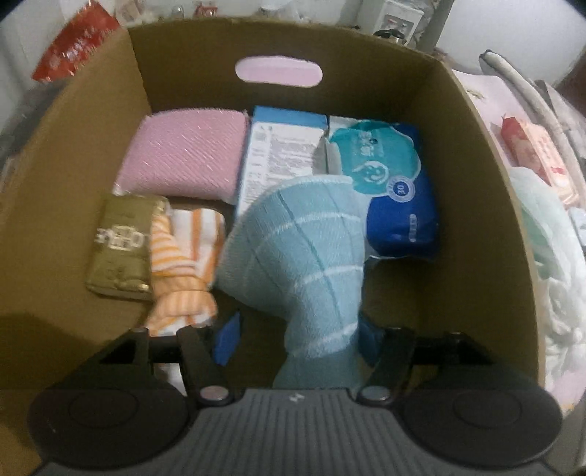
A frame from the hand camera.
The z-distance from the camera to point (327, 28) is 16.1 cm.
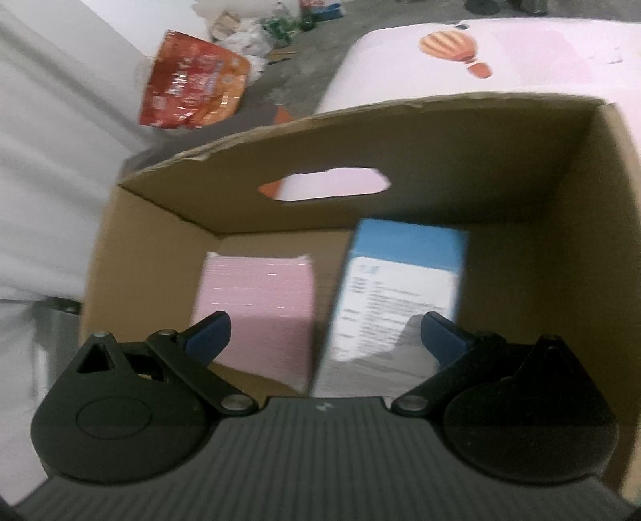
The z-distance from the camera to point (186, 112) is 102.0 cm.
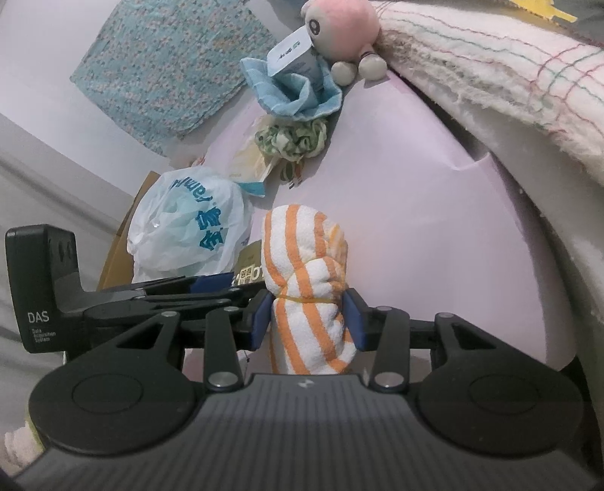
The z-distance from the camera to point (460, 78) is 14.9 cm.
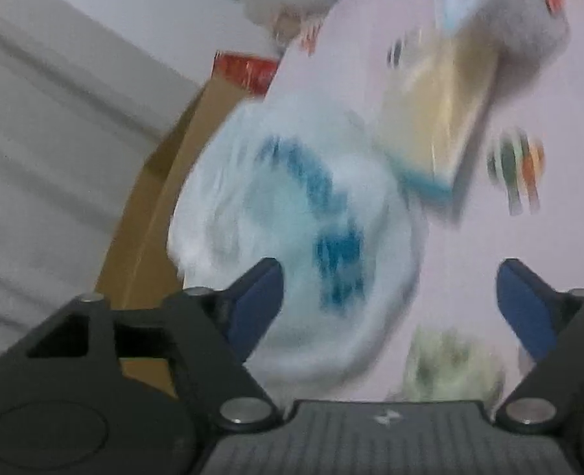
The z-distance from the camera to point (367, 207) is 27.6 cm.
